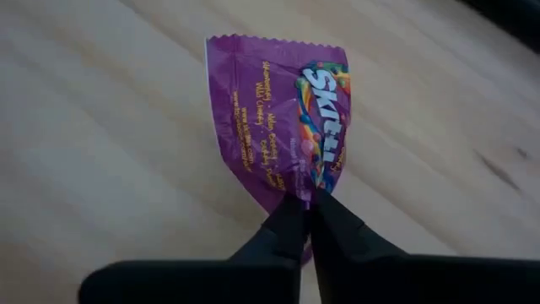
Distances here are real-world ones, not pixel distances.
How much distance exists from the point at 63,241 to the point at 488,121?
0.21 meters

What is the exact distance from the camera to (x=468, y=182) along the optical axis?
0.458 ft

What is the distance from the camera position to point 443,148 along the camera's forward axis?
14.2 cm

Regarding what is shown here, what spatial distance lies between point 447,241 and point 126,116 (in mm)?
163

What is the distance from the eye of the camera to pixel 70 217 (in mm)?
115

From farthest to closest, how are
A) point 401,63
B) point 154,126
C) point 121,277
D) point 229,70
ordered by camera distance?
point 401,63, point 154,126, point 229,70, point 121,277

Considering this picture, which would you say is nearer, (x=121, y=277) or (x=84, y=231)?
(x=121, y=277)

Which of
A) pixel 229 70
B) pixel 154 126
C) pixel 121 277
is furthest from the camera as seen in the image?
pixel 154 126

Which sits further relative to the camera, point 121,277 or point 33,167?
point 33,167

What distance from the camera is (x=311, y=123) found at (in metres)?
0.10

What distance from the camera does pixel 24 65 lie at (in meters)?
0.13

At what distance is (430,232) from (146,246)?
0.13 meters

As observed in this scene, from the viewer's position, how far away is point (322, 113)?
0.10 meters

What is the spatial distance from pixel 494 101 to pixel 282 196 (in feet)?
0.45

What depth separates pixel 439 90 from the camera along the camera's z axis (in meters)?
0.15

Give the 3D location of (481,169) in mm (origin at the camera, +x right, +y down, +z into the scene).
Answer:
(109, 8, 142)

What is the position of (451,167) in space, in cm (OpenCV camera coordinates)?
(9.3, 0.7, 14.0)

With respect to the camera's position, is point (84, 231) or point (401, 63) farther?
point (401, 63)

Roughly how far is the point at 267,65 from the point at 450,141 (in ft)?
0.35

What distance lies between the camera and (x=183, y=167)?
0.410ft

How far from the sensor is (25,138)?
119 mm

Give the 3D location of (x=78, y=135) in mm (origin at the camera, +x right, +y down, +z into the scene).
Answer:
(-86, -8, 122)
